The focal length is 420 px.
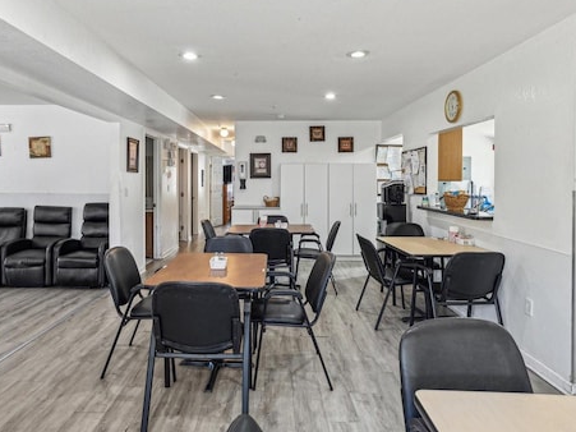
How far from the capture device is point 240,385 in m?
2.99

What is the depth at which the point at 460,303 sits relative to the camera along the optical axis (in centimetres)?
357

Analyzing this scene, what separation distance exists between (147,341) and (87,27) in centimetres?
262

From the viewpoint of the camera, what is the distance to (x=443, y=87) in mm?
4981

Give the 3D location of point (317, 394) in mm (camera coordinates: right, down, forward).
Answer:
(185, 1167, 2881)

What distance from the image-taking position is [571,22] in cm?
288

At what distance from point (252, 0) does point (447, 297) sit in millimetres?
2706

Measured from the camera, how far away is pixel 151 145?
7482mm

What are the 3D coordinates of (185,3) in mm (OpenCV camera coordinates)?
(-653, -1358, 2547)

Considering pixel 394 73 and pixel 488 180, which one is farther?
pixel 488 180

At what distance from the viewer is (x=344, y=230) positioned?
297 inches

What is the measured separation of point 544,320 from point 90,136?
5726 mm

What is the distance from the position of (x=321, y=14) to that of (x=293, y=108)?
3648 millimetres

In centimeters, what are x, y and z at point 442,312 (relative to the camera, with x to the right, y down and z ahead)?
(164, 102, 472)

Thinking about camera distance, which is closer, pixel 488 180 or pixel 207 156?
pixel 488 180

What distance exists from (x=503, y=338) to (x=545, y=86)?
2.40m

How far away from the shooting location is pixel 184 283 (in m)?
2.19

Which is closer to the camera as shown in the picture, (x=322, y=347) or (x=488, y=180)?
(x=322, y=347)

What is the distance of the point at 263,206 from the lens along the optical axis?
25.9ft

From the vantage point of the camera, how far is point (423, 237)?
5.27 m

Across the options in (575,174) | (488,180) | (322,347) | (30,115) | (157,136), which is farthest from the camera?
(488,180)

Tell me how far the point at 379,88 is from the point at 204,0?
3.15 m

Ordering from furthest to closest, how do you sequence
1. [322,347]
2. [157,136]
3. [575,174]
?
[157,136] → [322,347] → [575,174]
